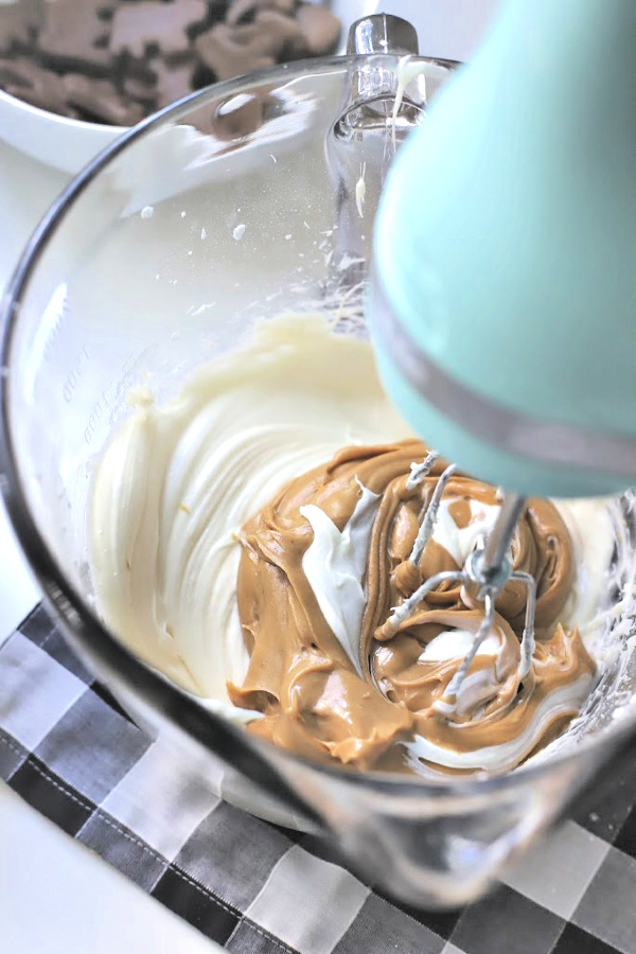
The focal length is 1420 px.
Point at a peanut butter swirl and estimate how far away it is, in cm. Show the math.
Location: (422, 643)
Endpoints: (241, 558), (581, 701)
Size in the image = √((581 - 241)² + (701 - 558)²) = 369 px
Actual size ≈ 10.7 cm
Distance = focal length × actual size / size in the image = 1420 × 10.7 / 369 = 41.2 cm
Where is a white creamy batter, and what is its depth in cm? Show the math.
Location: (234, 477)
Endpoints: (90, 519), (599, 502)
Size in the image = √((599 - 90)² + (519 - 502)²) = 509 px
Actual size ≈ 15.9 cm
Distance = focal length × actual size / size in the image = 1420 × 15.9 / 509 = 44.4 cm
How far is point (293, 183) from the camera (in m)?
0.455
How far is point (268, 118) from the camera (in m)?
0.440
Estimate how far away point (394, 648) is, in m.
0.417
